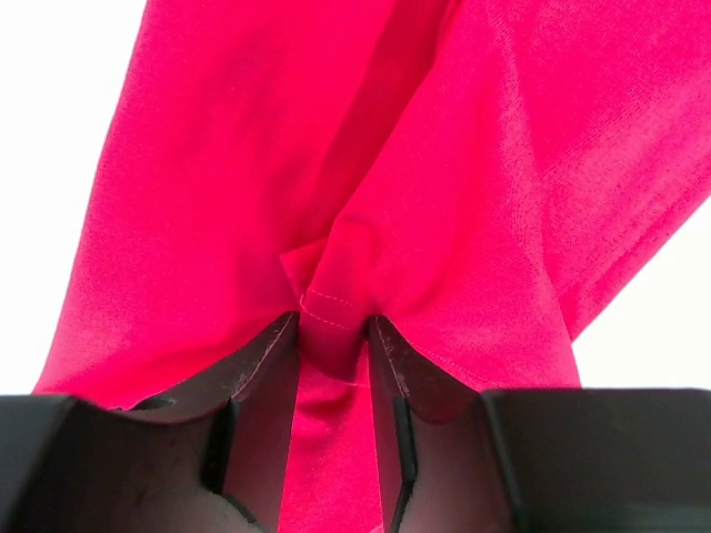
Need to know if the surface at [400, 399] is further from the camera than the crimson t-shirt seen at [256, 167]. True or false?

False.

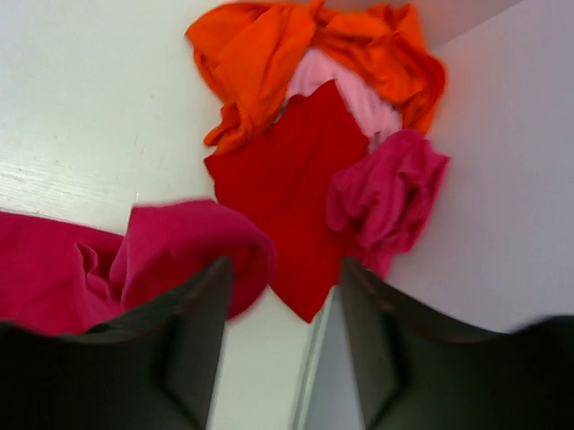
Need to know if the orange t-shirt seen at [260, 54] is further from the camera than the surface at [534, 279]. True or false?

True.

